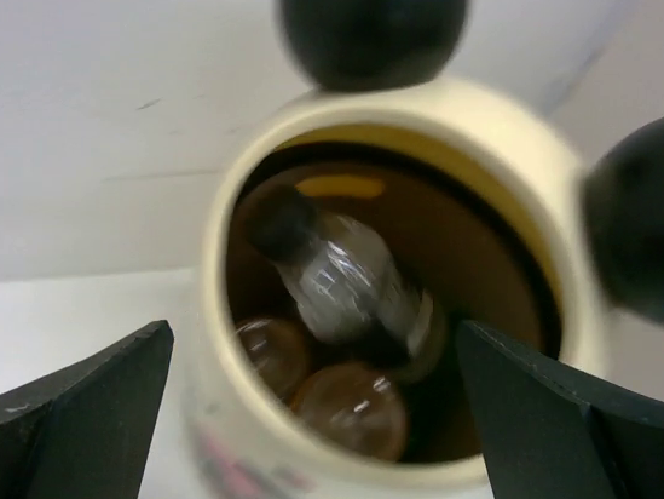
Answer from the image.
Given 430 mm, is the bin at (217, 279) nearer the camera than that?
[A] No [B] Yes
B
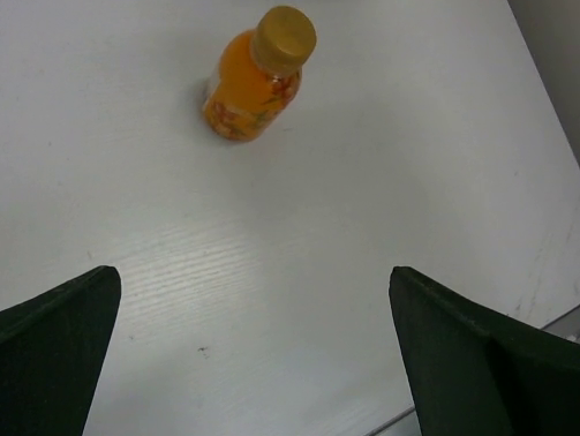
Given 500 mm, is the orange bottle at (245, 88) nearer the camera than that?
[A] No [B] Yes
B
